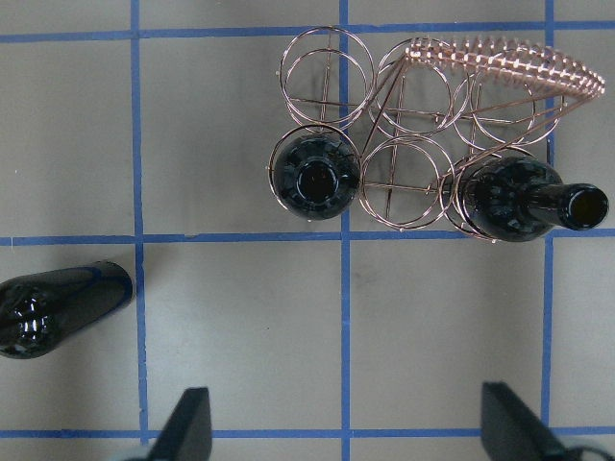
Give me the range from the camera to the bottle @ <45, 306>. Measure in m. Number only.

0.372

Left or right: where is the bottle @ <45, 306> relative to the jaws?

left

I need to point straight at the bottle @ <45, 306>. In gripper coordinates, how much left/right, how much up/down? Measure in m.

0.235 to the left / 0.025 down

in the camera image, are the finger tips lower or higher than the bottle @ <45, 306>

lower

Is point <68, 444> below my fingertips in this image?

yes

